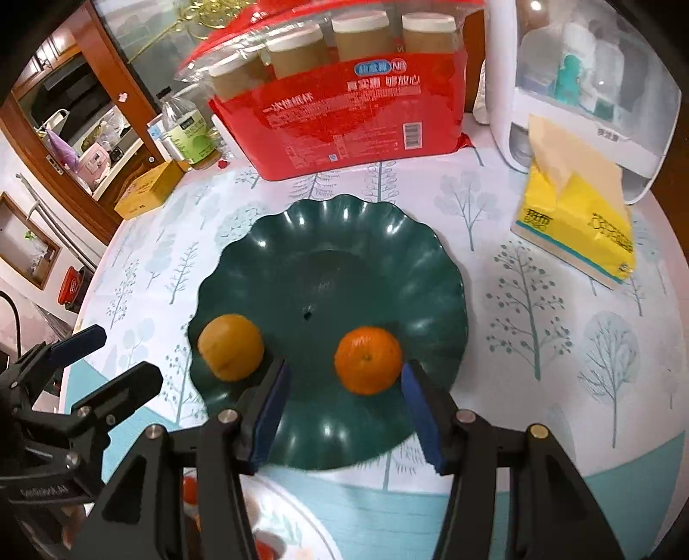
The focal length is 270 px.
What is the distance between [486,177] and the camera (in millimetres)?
256

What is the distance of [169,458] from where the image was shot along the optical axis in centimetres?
5.6

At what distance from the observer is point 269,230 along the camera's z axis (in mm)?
258

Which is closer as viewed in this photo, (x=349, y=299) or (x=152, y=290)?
(x=349, y=299)

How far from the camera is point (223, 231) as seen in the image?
312 millimetres

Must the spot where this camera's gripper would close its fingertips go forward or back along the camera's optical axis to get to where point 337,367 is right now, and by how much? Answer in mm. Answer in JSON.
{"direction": "forward", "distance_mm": 44}

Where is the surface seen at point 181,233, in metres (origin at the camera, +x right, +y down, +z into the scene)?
(-0.254, -0.098, 0.342)

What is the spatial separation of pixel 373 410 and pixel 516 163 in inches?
12.32

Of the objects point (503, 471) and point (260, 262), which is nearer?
point (503, 471)

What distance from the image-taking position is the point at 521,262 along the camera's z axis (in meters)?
0.201

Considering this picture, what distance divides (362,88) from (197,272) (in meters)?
0.282

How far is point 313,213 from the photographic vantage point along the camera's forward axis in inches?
10.00

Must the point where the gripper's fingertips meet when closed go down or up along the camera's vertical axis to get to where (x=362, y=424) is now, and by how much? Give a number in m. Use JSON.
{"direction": "down", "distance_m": 0.052}

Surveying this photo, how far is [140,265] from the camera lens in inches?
13.42

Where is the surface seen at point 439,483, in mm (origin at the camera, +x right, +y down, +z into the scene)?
(68, 133, 145)

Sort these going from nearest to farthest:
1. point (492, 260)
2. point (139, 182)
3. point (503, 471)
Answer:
1. point (503, 471)
2. point (492, 260)
3. point (139, 182)

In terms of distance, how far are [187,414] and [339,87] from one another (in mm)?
358

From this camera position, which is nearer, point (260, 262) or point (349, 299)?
point (349, 299)

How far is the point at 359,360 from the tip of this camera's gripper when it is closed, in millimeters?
34

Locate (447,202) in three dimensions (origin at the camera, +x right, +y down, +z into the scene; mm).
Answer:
(108, -100, 251)

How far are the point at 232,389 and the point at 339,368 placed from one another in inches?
3.91

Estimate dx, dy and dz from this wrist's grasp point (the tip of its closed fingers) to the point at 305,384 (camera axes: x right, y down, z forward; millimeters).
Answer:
(-32, 32, 66)

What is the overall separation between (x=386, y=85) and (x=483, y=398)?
11.51 inches

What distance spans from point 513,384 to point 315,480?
16.8cm

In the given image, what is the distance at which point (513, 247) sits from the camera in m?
0.210

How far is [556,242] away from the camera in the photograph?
0.182 metres

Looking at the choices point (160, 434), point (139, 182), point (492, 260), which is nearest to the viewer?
point (160, 434)
